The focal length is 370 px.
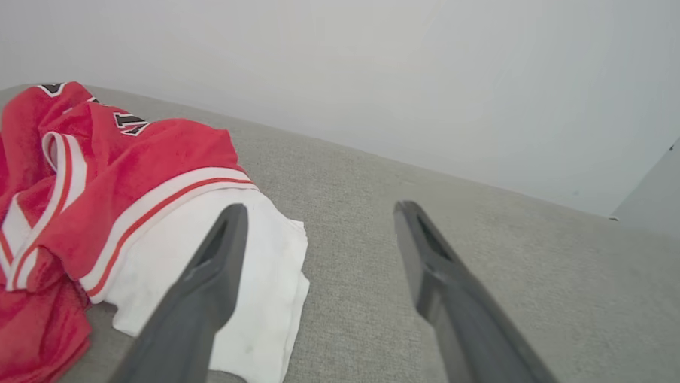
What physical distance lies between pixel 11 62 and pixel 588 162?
1.01m

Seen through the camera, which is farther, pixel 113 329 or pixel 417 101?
pixel 417 101

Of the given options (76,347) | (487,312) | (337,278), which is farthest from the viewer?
(337,278)

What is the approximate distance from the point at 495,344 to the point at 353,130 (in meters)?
0.59

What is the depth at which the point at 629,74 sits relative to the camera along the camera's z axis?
0.60 metres

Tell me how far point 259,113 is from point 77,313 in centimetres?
45.7

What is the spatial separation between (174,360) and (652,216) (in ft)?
3.27

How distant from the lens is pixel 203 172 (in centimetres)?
25.7

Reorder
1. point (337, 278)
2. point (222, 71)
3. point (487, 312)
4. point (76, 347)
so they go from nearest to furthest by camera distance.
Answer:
point (487, 312), point (76, 347), point (337, 278), point (222, 71)

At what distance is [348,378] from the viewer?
9.22 inches

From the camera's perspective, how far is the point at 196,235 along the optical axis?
23.6cm

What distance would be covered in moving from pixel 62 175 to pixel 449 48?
52.9 cm

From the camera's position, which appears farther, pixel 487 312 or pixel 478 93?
pixel 478 93

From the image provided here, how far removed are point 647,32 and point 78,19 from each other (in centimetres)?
87.8

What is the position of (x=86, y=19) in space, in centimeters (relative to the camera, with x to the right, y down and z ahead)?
(-38.1, -25.8, 51.3)

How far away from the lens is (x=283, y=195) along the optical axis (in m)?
0.35

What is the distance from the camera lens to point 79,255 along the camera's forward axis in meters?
0.18

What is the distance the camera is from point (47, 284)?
0.19m

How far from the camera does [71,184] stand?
222mm

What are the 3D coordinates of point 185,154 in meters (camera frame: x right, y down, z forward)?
(-0.111, -0.026, 0.260)

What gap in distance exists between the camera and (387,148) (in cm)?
66.2

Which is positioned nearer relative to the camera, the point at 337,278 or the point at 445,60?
the point at 337,278

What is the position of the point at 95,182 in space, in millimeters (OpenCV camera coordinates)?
(-140, -5, 205)
